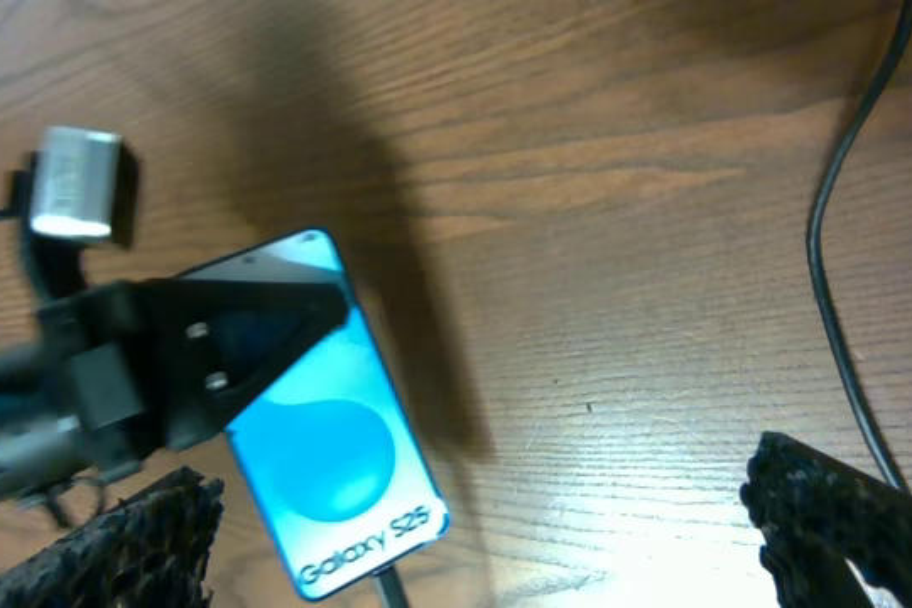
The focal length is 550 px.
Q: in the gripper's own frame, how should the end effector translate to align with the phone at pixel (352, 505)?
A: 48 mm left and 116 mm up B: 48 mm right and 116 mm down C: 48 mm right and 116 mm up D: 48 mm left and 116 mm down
D
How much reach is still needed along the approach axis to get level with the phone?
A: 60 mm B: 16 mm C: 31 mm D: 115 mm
D
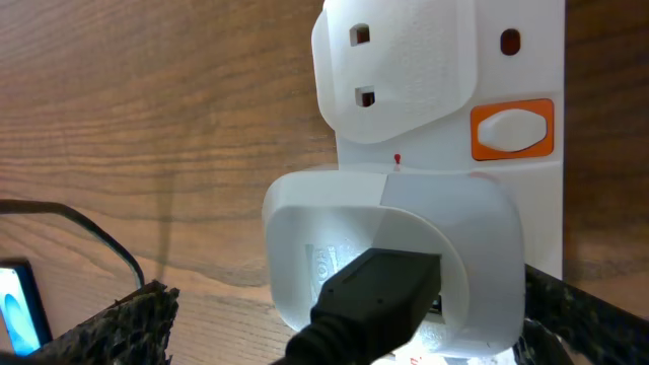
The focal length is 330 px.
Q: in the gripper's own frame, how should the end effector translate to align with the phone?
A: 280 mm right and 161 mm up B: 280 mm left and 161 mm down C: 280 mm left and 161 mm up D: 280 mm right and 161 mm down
B
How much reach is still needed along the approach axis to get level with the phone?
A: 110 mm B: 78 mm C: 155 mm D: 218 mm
C
